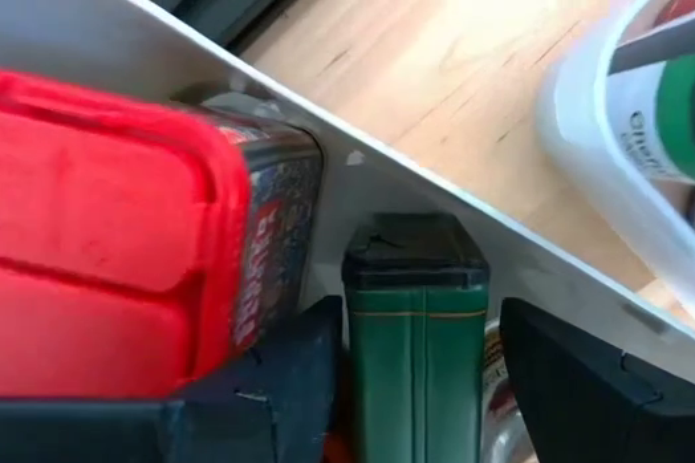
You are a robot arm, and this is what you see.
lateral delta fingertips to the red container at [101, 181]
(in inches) left: 1.8 in
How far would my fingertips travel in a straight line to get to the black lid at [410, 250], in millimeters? 24 mm
